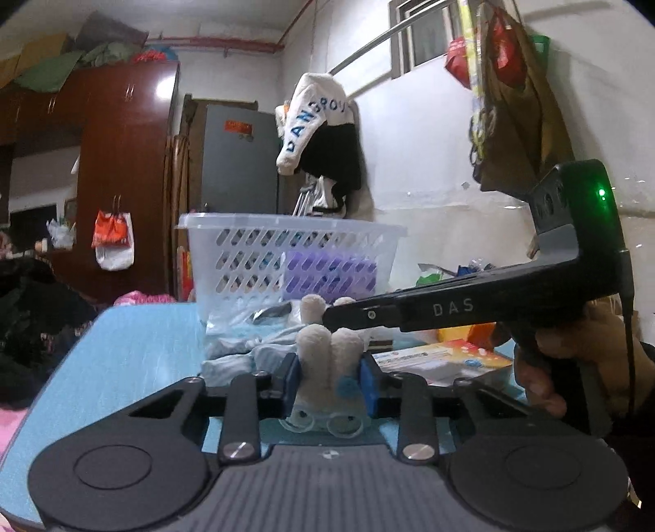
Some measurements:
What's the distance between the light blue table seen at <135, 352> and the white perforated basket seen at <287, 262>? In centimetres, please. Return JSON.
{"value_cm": 19.3}
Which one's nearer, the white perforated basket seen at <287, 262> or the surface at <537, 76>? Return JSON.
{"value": "white perforated basket seen at <287, 262>"}
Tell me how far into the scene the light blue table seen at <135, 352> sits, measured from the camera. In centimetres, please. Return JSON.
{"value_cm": 25.5}
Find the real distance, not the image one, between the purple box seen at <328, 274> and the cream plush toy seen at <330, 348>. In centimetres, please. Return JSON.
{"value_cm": 22.3}
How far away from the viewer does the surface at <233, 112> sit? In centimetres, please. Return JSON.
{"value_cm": 245.2}
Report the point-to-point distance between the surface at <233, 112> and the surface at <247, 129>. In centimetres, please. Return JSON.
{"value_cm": 23.7}
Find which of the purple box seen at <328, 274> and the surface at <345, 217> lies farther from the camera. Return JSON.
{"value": "surface at <345, 217>"}
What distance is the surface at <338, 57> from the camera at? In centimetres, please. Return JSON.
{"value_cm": 166.0}
